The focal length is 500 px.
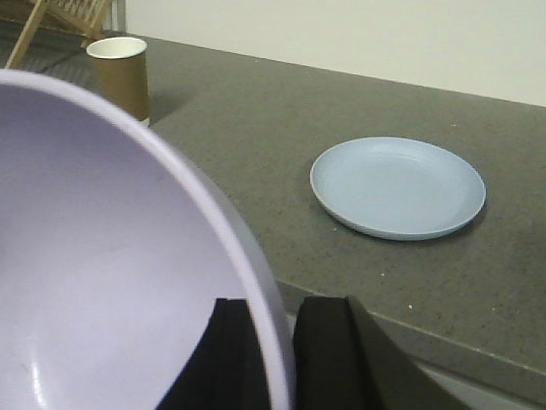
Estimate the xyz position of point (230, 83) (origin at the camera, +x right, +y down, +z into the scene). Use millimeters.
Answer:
(-84, -239, 992)

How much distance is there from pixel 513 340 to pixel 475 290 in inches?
2.64

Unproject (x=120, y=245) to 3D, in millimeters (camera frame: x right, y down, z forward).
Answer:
(-46, 12, 153)

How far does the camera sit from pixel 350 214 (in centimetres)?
62.9

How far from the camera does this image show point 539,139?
79.0 cm

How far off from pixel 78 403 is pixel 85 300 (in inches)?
1.26

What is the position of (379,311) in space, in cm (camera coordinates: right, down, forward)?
(10.9, 10.9, 51.3)

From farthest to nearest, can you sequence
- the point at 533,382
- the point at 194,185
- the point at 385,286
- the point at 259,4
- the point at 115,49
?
1. the point at 259,4
2. the point at 115,49
3. the point at 385,286
4. the point at 533,382
5. the point at 194,185

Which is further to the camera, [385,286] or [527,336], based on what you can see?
[385,286]

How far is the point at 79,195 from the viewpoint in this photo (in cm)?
14.7

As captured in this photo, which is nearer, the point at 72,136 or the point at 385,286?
the point at 72,136

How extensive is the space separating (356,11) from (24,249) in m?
0.932

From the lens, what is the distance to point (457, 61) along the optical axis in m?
0.931

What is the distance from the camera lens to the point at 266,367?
87mm

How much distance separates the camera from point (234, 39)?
1.131 m

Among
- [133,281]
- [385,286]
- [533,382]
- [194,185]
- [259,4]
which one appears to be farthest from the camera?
[259,4]

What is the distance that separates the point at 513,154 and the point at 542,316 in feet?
1.080

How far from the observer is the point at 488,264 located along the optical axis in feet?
1.863

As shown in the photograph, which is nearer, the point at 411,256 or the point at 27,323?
the point at 27,323

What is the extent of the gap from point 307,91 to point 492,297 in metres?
0.561

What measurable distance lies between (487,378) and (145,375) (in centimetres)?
42.1

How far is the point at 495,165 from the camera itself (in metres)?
0.732

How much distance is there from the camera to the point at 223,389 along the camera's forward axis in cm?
8.4
